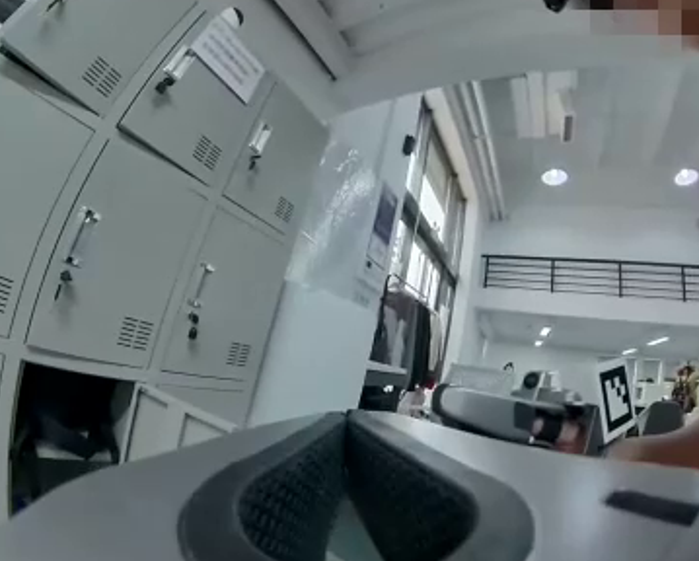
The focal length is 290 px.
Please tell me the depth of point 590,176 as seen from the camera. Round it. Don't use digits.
Four hundred fifty-six centimetres
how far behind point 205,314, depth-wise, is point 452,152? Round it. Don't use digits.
Four hundred six centimetres
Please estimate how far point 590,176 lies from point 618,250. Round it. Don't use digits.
One hundred sixty-three centimetres
